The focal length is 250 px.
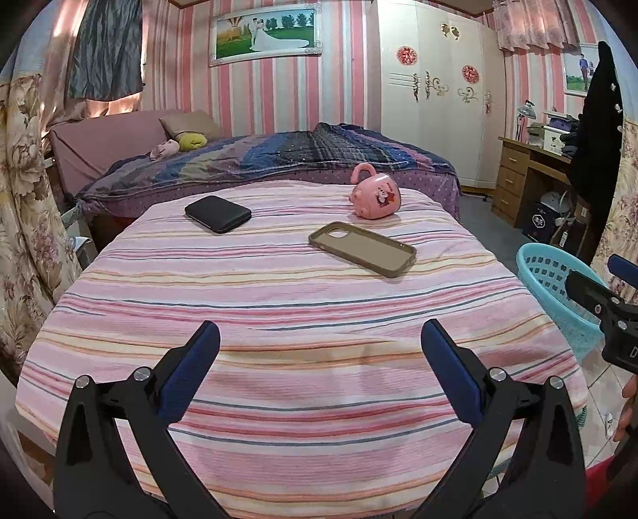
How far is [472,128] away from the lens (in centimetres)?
203.4

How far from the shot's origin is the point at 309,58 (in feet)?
7.18

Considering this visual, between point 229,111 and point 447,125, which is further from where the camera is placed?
point 229,111

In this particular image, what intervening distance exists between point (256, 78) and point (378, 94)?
4.645 feet

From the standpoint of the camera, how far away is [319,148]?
1.06 m

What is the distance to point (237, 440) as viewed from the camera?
0.13 meters

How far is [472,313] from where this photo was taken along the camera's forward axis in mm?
225

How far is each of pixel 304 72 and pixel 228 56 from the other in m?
0.96

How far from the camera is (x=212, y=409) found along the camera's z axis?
147 mm

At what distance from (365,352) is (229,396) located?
0.385 ft

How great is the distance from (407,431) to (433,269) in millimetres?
218

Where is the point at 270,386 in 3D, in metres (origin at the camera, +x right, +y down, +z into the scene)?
(-0.038, 0.103, 0.171)

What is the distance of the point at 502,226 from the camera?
1664 mm

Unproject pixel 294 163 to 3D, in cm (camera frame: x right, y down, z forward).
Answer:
(-10.0, -37.4, 96.9)

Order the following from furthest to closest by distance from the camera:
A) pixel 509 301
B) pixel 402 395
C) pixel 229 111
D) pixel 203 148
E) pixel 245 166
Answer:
pixel 229 111 → pixel 203 148 → pixel 245 166 → pixel 509 301 → pixel 402 395

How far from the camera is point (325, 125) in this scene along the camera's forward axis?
8.282ft

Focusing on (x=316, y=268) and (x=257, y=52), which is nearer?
(x=316, y=268)

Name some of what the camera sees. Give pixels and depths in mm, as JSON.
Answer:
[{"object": "plaid quilt", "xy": [303, 151], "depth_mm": 1044}, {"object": "tan phone case", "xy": [363, 248], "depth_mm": 348}, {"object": "flat black case", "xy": [217, 214], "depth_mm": 440}, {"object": "pink mug", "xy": [374, 196], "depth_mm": 407}, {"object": "pink striped cloth", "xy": [279, 319], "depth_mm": 236}]
